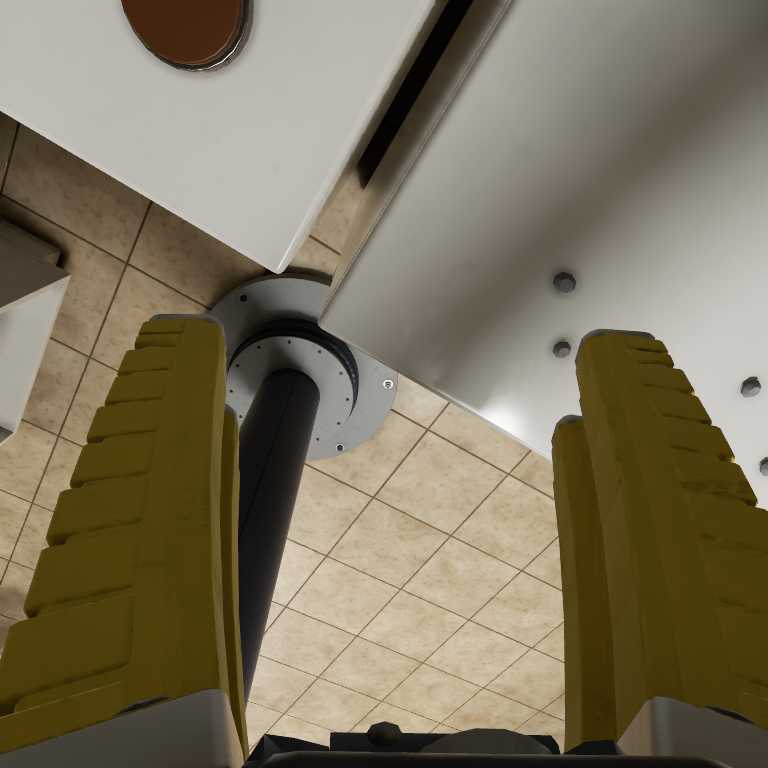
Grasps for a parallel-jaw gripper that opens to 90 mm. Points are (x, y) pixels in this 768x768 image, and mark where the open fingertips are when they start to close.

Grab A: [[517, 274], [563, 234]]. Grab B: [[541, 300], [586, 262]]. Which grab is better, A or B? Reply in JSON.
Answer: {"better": "B", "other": "misses"}

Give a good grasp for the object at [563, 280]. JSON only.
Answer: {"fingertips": [[543, 296], [583, 265]]}

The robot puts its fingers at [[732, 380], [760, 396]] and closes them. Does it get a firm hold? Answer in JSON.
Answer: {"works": true}

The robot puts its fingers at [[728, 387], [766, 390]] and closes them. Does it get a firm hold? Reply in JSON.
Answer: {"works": true}

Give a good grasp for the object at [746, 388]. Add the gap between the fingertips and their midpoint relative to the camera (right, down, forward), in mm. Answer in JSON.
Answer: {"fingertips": [[729, 386], [767, 389]], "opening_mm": 32, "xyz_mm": [301, 3, 409]}

